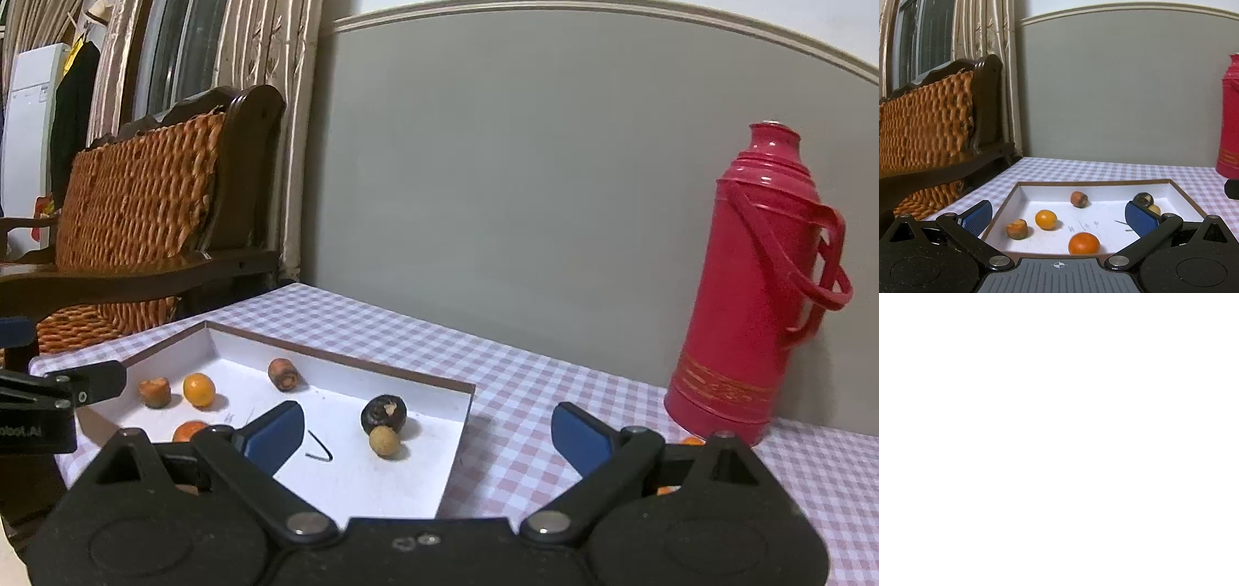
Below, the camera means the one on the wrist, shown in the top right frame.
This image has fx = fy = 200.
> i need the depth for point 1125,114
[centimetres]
approximately 64.8 centimetres
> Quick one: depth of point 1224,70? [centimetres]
approximately 47.5 centimetres
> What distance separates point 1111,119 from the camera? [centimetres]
approximately 67.0 centimetres
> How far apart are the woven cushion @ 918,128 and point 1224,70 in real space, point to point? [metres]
approximately 1.223 metres
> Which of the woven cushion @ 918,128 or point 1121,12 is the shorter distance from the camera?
point 1121,12
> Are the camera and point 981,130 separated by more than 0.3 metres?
yes
